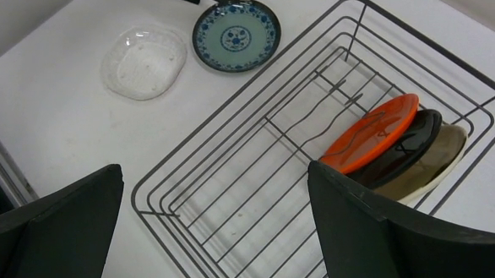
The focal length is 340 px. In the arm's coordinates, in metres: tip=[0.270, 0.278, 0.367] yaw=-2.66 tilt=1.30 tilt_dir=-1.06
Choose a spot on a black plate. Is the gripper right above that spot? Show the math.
Black plate: at (407, 149)
Spot straight below the gripper: (250, 241)
Offset right in the picture ≈ 0.172 m
Offset up in the picture ≈ 0.075 m
Picture right, in the arm's axes = (cos(yaw), sin(yaw)) = (cos(-2.66), sin(-2.66)) = (-0.886, -0.463)
Picture up, in the arm's axes = (-sin(yaw), cos(yaw)) = (0.463, -0.886)
Move = offset right × picture right + offset up × picture up = 0.172 × (-0.886, -0.463) + 0.075 × (0.463, -0.886) = (-0.118, -0.146) m
Goal = tip + move = (0.270, 0.278) + (-0.118, -0.146) = (0.152, 0.132) m
Length of the move = √((-0.118)² + (-0.146)²) = 0.188 m
Lined up (within 0.02 m)? 0.188 ≥ 0.02, so no
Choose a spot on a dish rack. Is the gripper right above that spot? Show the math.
Dish rack: at (223, 204)
Spot straight below the gripper: (250, 241)
Offset right in the picture ≈ -0.037 m
Offset up in the picture ≈ 0.052 m
Picture right, in the arm's axes = (cos(yaw), sin(yaw)) = (cos(-2.66), sin(-2.66)) = (-0.886, -0.463)
Picture up, in the arm's axes = (-sin(yaw), cos(yaw)) = (0.463, -0.886)
Move = offset right × picture right + offset up × picture up = -0.037 × (-0.886, -0.463) + 0.052 × (0.463, -0.886) = (0.057, -0.029) m
Goal = tip + move = (0.270, 0.278) + (0.057, -0.029) = (0.327, 0.249) m
Length of the move = √(0.057² + (-0.029)²) = 0.064 m
Lined up (within 0.02 m)? 0.064 ≥ 0.02, so no
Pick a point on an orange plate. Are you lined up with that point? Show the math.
Orange plate: at (375, 132)
Spot straight below the gripper: (250, 241)
Offset right in the picture ≈ 0.155 m
Offset up in the picture ≈ 0.109 m
Picture right, in the arm's axes = (cos(yaw), sin(yaw)) = (cos(-2.66), sin(-2.66)) = (-0.886, -0.463)
Picture up, in the arm's axes = (-sin(yaw), cos(yaw)) = (0.463, -0.886)
Move = offset right × picture right + offset up × picture up = 0.155 × (-0.886, -0.463) + 0.109 × (0.463, -0.886) = (-0.087, -0.168) m
Goal = tip + move = (0.270, 0.278) + (-0.087, -0.168) = (0.183, 0.110) m
Length of the move = √((-0.087)² + (-0.168)²) = 0.189 m
Lined up (within 0.02 m)? 0.189 ≥ 0.02, so no
